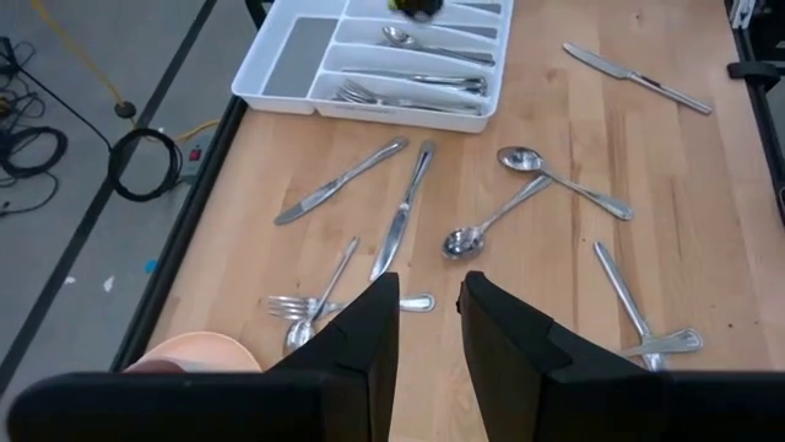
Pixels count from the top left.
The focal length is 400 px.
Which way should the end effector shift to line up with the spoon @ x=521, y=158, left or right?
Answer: To grasp the spoon @ x=521, y=158, the jaws have to slide right.
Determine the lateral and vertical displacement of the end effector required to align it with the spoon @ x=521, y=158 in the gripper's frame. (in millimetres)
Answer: The in-plane displacement from the gripper axis to the spoon @ x=521, y=158 amounts to 152 mm right and 40 mm down.
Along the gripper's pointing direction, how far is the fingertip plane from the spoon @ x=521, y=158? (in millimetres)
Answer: Projected onto the approach axis, the distance from the fingertips to the spoon @ x=521, y=158 comes to 420 mm.
